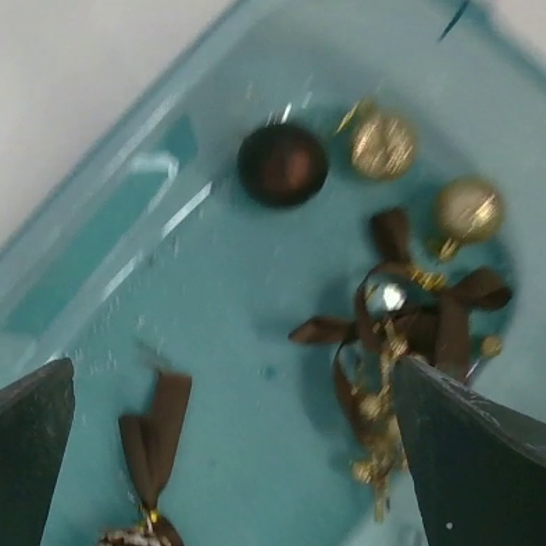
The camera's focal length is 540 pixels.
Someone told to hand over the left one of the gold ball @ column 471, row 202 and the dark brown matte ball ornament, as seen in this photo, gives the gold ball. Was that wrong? yes
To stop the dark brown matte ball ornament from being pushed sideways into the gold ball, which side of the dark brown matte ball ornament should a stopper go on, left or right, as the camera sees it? right
